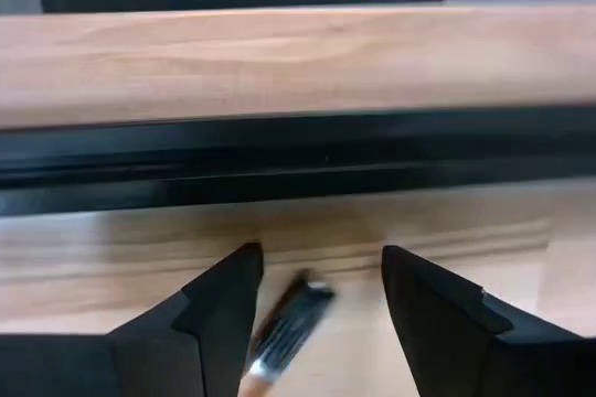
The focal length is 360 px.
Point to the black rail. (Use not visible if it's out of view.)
(267, 154)
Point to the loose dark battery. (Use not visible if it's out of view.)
(289, 330)
